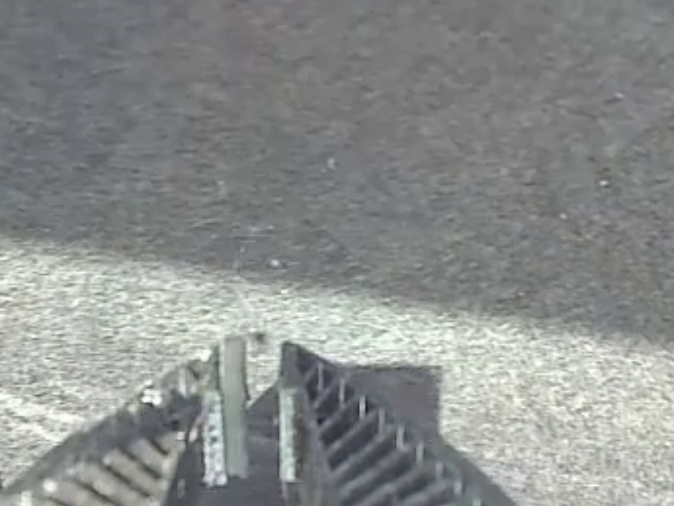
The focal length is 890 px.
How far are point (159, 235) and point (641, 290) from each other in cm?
10.7

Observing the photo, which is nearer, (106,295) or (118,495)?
(118,495)

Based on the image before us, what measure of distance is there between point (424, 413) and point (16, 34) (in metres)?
0.119

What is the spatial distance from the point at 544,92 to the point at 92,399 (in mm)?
116

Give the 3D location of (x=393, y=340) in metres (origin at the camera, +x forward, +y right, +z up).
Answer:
(0.197, 0.013, -0.019)

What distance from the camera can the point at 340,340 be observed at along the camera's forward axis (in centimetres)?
19.5

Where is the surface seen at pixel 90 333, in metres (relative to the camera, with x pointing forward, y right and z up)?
(0.187, -0.052, -0.017)

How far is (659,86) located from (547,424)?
0.259ft

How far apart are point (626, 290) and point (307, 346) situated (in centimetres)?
7.2

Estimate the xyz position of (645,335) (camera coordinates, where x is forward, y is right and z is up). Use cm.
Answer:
(20.3, 7.0, -1.8)

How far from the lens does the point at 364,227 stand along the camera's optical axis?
19.0 cm

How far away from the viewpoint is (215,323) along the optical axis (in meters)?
0.190

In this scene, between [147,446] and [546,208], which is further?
[546,208]

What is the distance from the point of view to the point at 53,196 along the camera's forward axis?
180mm

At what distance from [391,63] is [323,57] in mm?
14

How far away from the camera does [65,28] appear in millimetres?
173

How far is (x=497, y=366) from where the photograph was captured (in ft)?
0.662

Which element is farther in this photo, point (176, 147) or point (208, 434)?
point (176, 147)

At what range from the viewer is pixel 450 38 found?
0.595 ft

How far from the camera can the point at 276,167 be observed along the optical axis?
0.603 feet

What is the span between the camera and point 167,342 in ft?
0.622
